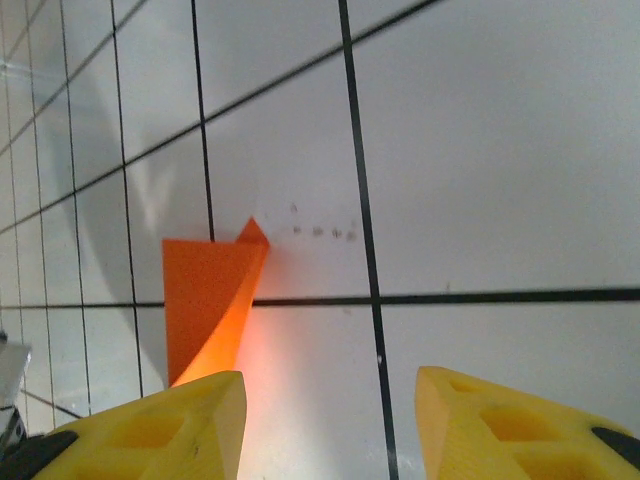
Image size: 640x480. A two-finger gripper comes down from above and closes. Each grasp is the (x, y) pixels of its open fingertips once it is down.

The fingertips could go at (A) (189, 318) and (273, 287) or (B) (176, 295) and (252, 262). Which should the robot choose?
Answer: A

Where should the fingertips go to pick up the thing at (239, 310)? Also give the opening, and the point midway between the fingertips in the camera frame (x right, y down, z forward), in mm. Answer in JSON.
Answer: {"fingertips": [[204, 218], [229, 384]], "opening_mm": 86, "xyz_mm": [-53, 28, 203]}

